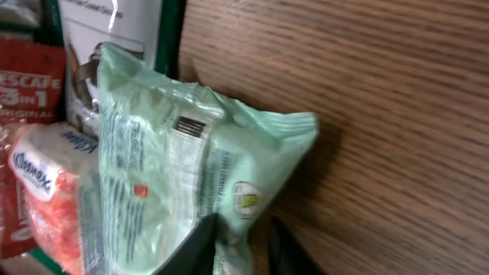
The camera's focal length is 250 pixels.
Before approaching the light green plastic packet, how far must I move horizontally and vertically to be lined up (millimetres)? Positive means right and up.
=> (-14, +29)
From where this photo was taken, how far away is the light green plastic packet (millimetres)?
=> 86
